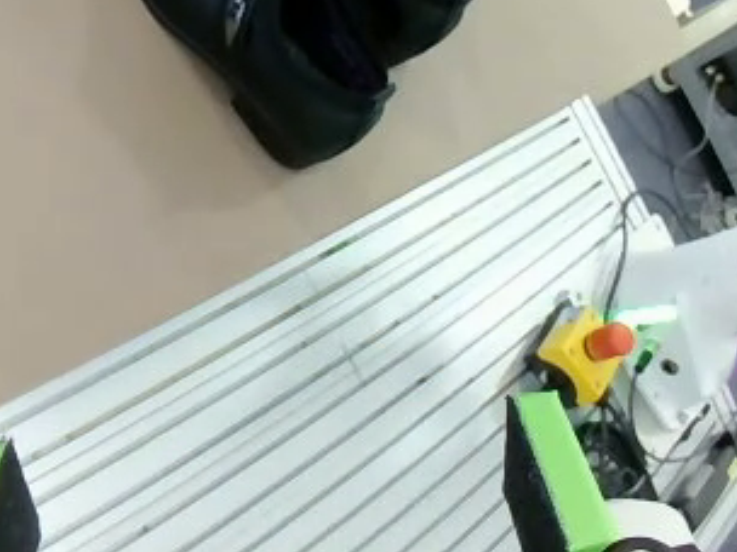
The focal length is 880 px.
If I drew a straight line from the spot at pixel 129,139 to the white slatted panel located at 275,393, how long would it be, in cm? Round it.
Roughly 27 centimeters
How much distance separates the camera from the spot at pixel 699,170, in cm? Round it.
Roughly 273 centimeters
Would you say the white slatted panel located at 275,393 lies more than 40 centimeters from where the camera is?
Yep
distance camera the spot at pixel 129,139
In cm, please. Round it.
Roughly 56 centimeters
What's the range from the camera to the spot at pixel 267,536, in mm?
Roughly 705 millimeters
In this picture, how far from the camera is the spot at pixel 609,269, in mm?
Roughly 1049 millimeters
